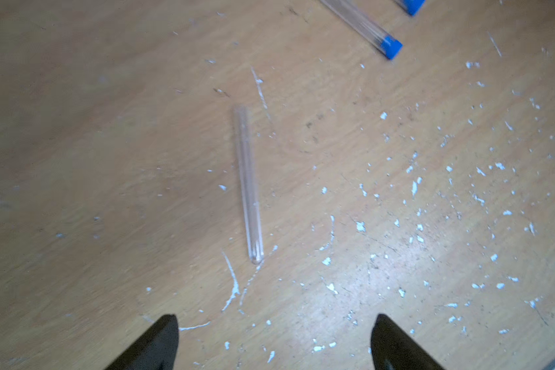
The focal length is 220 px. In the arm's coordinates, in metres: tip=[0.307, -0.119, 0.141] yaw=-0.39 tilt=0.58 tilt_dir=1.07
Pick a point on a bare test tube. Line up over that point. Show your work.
Bare test tube: at (241, 124)
Going straight down, the gripper lands at: (260, 267)
Offset right in the image ≈ -0.021 m
Offset up in the image ≈ 0.138 m
Image right, in the arm's axes = (cos(yaw), sin(yaw)) = (cos(-0.39), sin(-0.39)) = (0.925, -0.380)
Image up, in the arm's axes = (-sin(yaw), cos(yaw)) = (0.380, 0.925)
Move = offset right × image right + offset up × image up = -0.021 × (0.925, -0.380) + 0.138 × (0.380, 0.925) = (0.033, 0.136) m
Target = tip + move = (0.307, -0.119) + (0.033, 0.136) = (0.340, 0.017) m
Distance to move = √(0.033² + 0.136²) = 0.140 m
Lined up already (within 0.02 m)? 0.140 ≥ 0.02, so no
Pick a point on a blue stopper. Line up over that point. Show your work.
Blue stopper: at (391, 46)
Going straight down, the gripper lands at: (260, 267)
Offset right in the image ≈ 0.140 m
Offset up in the image ≈ 0.221 m
Image right, in the arm's axes = (cos(yaw), sin(yaw)) = (cos(-0.39), sin(-0.39)) = (0.925, -0.380)
Image up, in the arm's axes = (-sin(yaw), cos(yaw)) = (0.380, 0.925)
Move = offset right × image right + offset up × image up = 0.140 × (0.925, -0.380) + 0.221 × (0.380, 0.925) = (0.213, 0.151) m
Target = tip + move = (0.307, -0.119) + (0.213, 0.151) = (0.520, 0.032) m
Distance to move = √(0.213² + 0.151²) = 0.261 m
Lined up already (within 0.02 m)? 0.261 ≥ 0.02, so no
